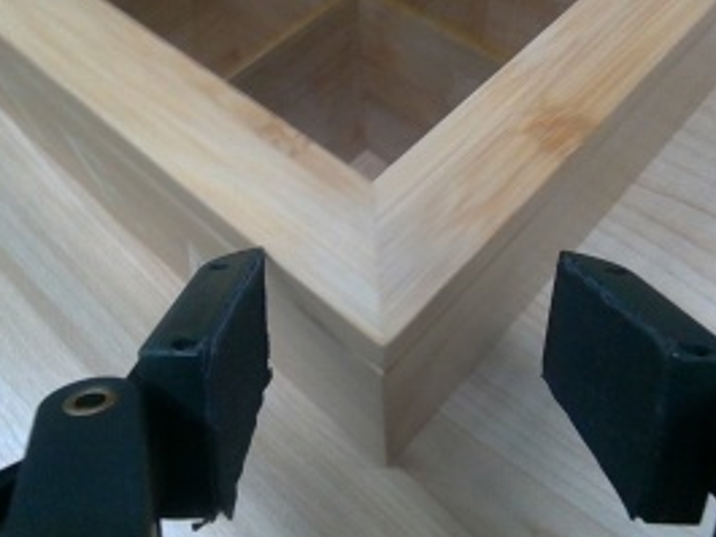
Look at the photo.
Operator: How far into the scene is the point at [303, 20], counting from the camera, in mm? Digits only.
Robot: 158
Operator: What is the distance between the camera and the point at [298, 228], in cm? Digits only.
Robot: 9.7
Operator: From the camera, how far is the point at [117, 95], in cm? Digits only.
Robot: 12.6
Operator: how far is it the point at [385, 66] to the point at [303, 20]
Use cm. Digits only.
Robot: 3.0
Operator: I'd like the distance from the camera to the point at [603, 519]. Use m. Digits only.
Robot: 0.156
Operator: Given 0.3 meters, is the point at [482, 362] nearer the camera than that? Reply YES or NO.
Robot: YES
